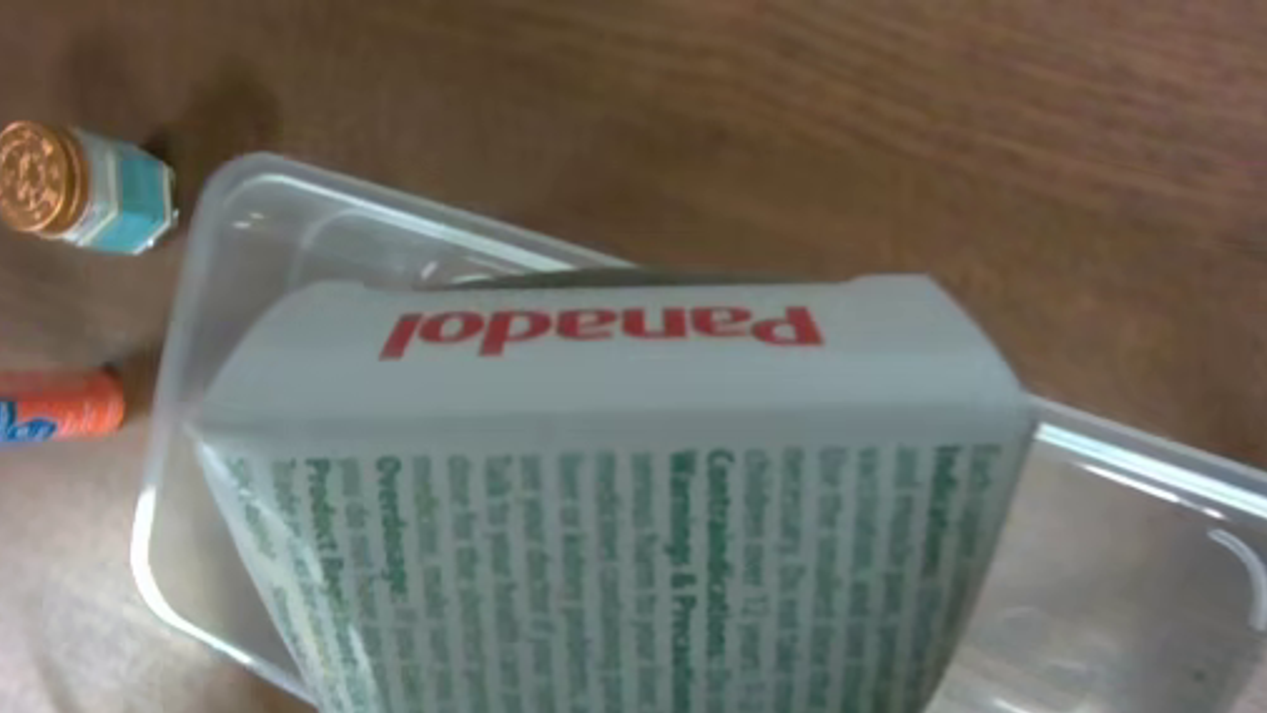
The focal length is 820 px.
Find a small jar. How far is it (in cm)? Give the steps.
Location: (79, 187)
Endpoints: (69, 241), (95, 136)
Size in the image = √((95 − 69)² + (241 − 136)²) = 108 px
Physical size ≈ 4.0 cm
Distance = focal length × physical size / size in the image = 820 × 4.0 / 108 = 30.4 cm
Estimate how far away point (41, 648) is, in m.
0.38
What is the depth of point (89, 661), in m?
0.37
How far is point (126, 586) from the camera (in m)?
0.36
